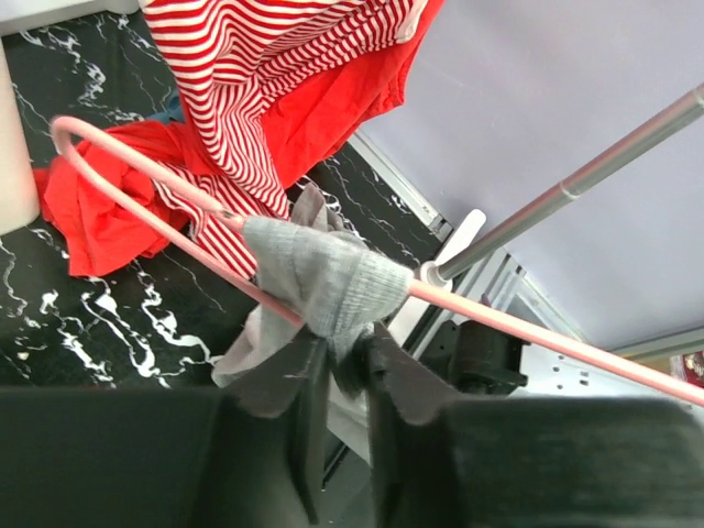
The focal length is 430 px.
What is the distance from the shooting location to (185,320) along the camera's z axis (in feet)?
1.491

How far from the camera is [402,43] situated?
1.556 ft

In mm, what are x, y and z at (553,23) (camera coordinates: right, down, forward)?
(250, -305, 529)

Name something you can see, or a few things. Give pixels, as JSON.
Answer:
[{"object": "pink hanger bar", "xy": [528, 331]}]

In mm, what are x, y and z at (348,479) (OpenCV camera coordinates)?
(-6, 231, 466)

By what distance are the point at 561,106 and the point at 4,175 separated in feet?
2.067

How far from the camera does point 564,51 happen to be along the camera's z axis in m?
0.539

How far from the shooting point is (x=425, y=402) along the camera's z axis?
0.075 m

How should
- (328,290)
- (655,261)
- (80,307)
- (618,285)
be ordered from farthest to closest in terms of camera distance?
(618,285), (655,261), (80,307), (328,290)

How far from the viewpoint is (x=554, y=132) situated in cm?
60.1

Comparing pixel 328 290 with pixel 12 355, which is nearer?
pixel 328 290

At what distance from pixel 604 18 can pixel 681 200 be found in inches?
10.24

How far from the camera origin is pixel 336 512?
1.465ft

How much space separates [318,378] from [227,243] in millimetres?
411

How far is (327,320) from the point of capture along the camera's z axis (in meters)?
0.123

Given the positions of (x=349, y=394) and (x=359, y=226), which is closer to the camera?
(x=349, y=394)

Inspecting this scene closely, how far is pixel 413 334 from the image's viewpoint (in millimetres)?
592

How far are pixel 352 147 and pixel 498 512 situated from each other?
69.0 centimetres
